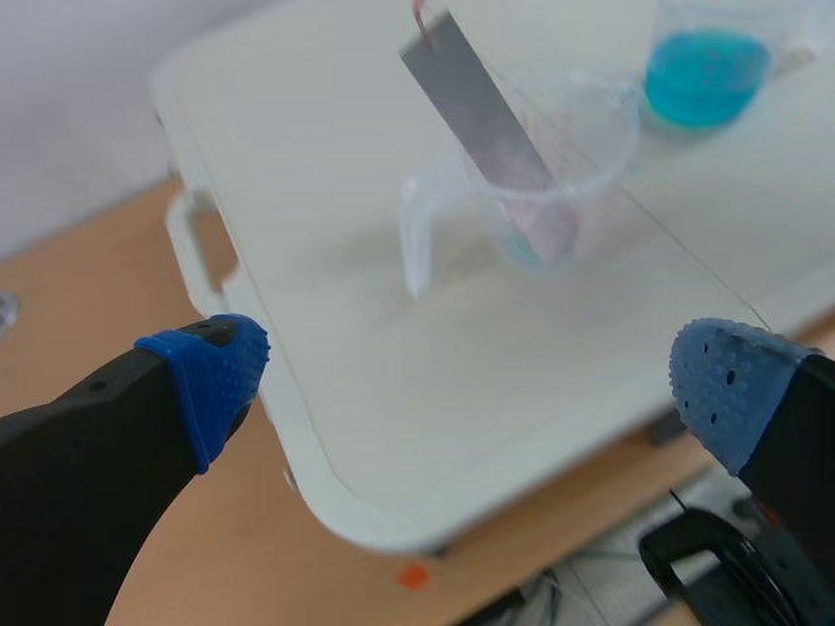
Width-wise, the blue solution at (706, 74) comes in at 7cm.
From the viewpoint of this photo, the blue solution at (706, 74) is 33cm away.
